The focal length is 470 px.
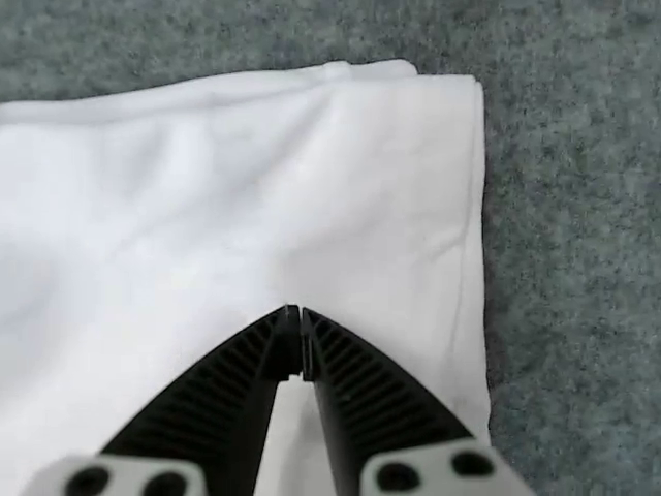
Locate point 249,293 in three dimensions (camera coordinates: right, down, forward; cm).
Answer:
(-2.2, 1.6, 14.9)

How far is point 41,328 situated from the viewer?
14.6cm

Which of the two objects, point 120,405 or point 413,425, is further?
point 120,405

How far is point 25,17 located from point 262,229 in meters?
0.10

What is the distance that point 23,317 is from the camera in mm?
146

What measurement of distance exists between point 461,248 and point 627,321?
0.254ft

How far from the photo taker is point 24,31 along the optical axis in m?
0.14

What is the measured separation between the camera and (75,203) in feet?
0.48

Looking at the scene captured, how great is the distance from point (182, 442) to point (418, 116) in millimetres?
126

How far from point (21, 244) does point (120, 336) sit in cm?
4.1

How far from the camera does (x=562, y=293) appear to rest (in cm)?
17.9

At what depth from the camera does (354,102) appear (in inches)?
6.16

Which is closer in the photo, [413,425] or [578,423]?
[413,425]

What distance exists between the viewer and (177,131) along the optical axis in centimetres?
15.1

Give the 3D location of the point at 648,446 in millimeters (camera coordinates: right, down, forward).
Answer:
(130, 81, 185)

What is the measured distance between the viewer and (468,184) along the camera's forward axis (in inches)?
6.49

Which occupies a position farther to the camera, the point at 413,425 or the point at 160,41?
the point at 160,41

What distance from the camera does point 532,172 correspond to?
0.18 metres

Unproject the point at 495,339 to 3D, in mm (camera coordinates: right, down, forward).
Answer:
(66, 36, 175)

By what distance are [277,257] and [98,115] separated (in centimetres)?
7.3

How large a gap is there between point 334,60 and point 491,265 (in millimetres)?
92
